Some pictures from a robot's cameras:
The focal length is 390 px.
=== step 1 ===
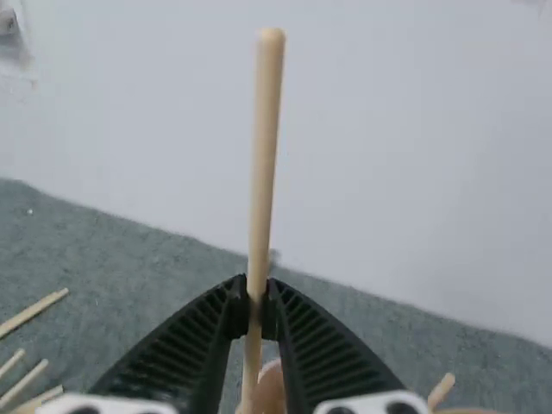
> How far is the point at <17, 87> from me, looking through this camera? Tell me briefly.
Approximately 53.7 cm.
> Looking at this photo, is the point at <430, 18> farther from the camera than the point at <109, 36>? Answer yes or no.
no
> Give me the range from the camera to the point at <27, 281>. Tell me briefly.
About 42.7 cm from the camera.
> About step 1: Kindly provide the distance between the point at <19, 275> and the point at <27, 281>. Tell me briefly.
roughly 1.5 cm
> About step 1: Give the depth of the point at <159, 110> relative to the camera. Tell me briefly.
About 47.3 cm.
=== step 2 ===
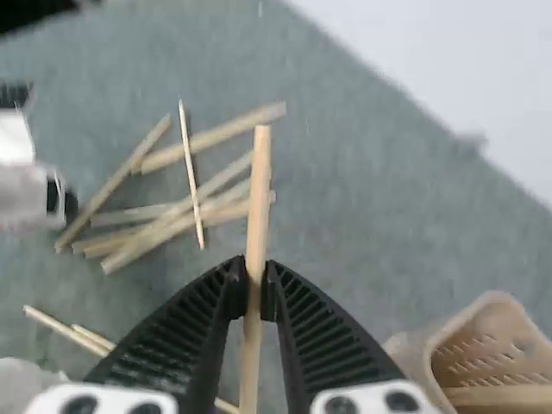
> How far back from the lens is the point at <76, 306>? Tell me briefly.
36.2 cm or so.
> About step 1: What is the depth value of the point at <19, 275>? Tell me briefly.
Depth: 43.4 cm.
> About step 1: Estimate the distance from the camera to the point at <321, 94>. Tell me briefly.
The depth is 39.7 cm.
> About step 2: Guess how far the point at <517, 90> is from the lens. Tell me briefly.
Maybe 41.4 cm.
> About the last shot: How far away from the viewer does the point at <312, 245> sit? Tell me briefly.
It's about 41.3 cm away.
